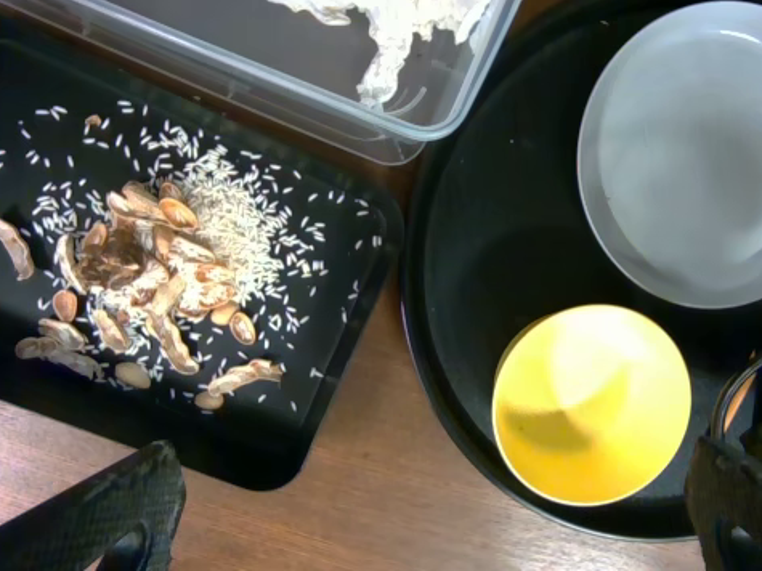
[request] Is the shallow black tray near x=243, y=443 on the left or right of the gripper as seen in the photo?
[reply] Left.
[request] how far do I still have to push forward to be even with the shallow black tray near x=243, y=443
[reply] 176 mm.
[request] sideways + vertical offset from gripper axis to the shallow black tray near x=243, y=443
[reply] Left: 123 mm; down: 160 mm.
